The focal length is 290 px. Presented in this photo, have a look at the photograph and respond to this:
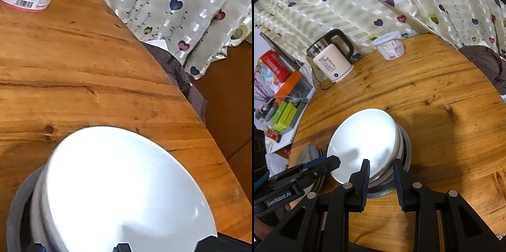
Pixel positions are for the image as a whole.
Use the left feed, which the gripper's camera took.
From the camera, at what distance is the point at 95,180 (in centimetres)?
15.8

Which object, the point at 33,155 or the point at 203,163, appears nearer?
the point at 33,155

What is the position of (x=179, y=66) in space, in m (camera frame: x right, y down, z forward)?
(0.171, -0.191, 0.884)

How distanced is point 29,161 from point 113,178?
0.288 feet

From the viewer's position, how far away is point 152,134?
34.0 cm

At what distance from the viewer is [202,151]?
1.245ft

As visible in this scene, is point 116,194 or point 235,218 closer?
point 116,194

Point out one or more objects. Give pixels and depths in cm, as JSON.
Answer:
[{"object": "white bowl", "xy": [126, 212], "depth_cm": 16.6}]

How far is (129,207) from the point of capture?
170 millimetres

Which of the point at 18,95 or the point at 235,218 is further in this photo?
the point at 235,218

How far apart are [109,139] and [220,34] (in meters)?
0.903

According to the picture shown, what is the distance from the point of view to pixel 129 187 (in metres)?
0.175

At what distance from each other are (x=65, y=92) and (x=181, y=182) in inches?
6.85

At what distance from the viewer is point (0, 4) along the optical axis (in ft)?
1.252

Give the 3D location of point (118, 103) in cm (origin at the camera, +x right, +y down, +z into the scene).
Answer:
(-0.9, -2.8, 34.7)

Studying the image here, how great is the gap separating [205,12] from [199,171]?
74.0 cm

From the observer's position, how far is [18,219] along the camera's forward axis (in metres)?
0.144

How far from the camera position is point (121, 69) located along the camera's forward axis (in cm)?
41.3
